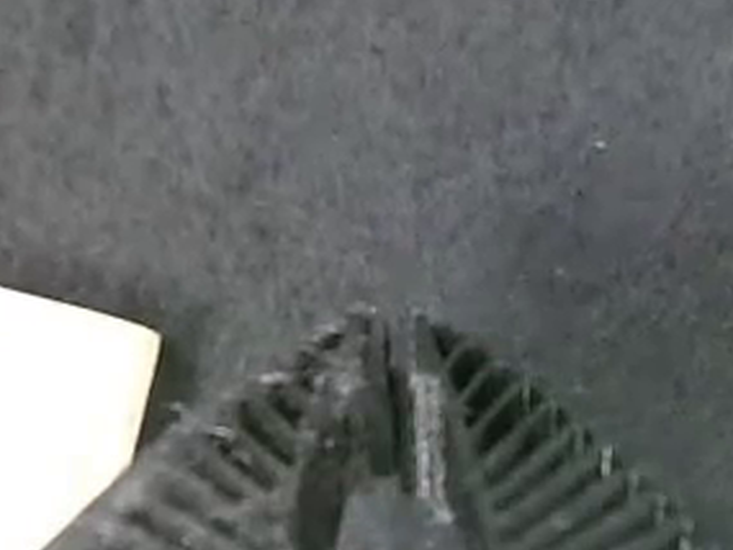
Question: How far is pixel (387,530) from me, looking through this camera?
(A) 15.4 centimetres
(B) 33.3 centimetres
(C) 7.1 centimetres
Answer: (A)

Question: depth of pixel (240,266)
(A) 15.0 centimetres
(B) 1.8 centimetres
(C) 7.4 centimetres
(D) 3.7 centimetres
Answer: (A)

Question: What's the range from the camera to pixel (713,106)?
(A) 26.9 centimetres
(B) 14.3 centimetres
Answer: (B)

Question: Estimate the camera's range to pixel (446,538).
(A) 7.5 centimetres
(B) 15.4 centimetres
Answer: (B)

